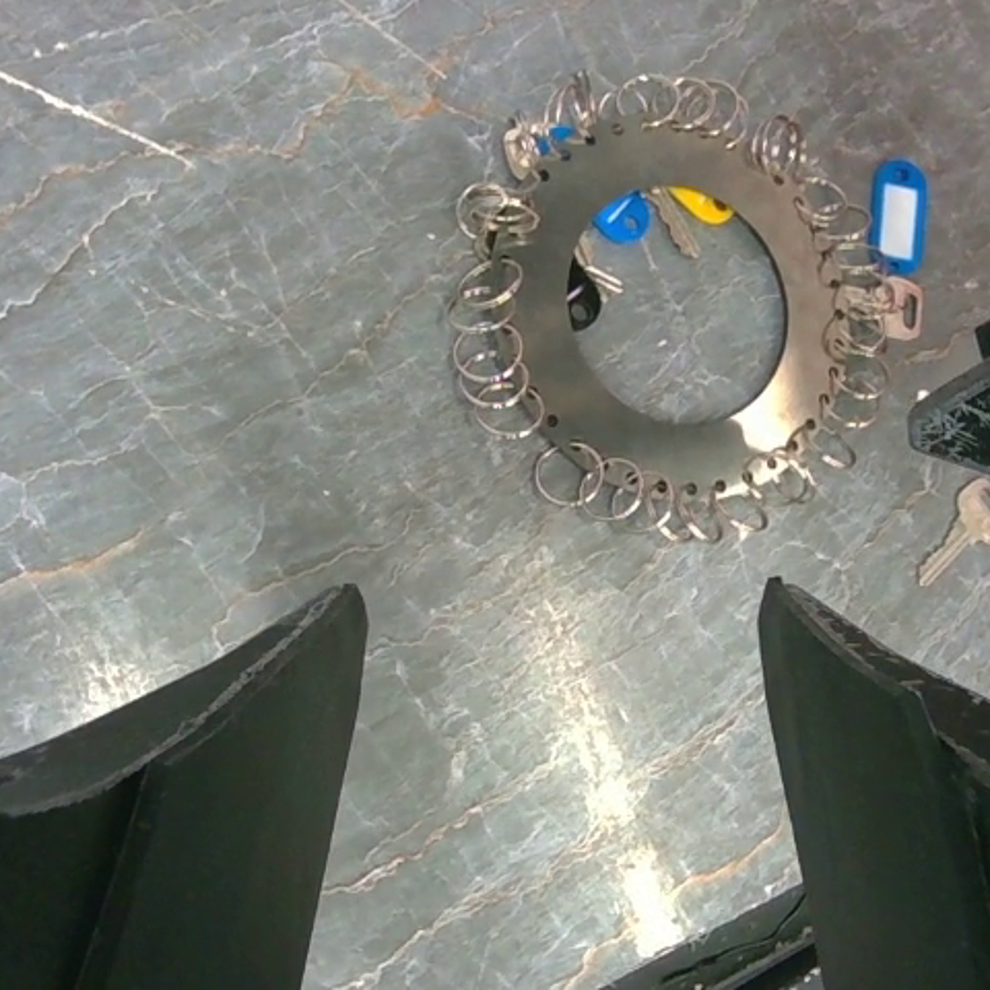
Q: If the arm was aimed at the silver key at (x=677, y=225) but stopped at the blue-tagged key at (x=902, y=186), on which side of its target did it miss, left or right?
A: right
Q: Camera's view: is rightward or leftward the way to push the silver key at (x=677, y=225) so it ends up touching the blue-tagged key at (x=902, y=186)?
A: rightward
